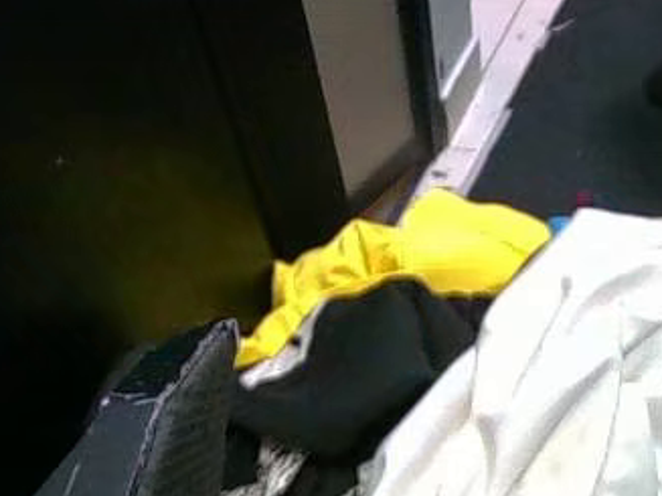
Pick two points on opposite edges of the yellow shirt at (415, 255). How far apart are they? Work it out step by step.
True size ≈ 14.9 cm
Edges: (273, 297), (535, 221)
Size in the image = sqrt((535 - 273)^2 + (297 - 221)^2) = 273 px
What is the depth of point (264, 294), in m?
0.481
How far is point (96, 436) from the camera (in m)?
0.082
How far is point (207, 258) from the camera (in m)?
0.425
